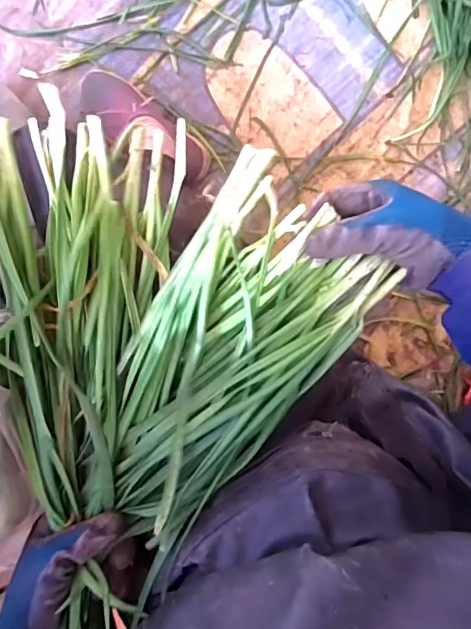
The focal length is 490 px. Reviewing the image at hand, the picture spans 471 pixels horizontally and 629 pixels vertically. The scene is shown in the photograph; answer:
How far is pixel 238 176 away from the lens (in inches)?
13.57

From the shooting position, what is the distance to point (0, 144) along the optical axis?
1.263ft

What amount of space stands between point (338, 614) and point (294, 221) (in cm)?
26.1

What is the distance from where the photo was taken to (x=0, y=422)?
359 mm

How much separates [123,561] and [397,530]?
213 mm

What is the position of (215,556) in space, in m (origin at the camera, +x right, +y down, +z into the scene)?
(-0.016, 0.178, 0.359)

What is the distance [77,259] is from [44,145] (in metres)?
0.088

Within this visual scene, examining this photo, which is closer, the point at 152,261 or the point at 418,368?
the point at 152,261

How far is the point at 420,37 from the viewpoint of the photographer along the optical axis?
0.732m

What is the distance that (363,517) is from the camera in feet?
1.191

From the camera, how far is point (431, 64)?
731mm

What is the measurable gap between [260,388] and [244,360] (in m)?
0.027

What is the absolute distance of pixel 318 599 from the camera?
24.7 centimetres

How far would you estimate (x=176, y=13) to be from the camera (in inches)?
29.76

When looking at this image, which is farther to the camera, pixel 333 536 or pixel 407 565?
pixel 333 536

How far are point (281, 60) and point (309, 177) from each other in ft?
0.575

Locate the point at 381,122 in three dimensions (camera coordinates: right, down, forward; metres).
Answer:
(0.215, -0.283, 0.755)

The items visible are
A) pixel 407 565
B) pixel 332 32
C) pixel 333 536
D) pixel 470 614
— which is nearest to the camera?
pixel 470 614

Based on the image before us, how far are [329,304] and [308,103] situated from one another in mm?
495

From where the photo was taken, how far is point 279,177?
2.556ft

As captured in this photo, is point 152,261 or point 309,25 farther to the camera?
point 309,25

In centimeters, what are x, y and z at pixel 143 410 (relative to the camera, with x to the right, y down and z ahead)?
(-7.0, 7.3, 36.9)

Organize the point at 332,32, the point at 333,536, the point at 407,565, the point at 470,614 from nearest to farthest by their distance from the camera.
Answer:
the point at 470,614
the point at 407,565
the point at 333,536
the point at 332,32
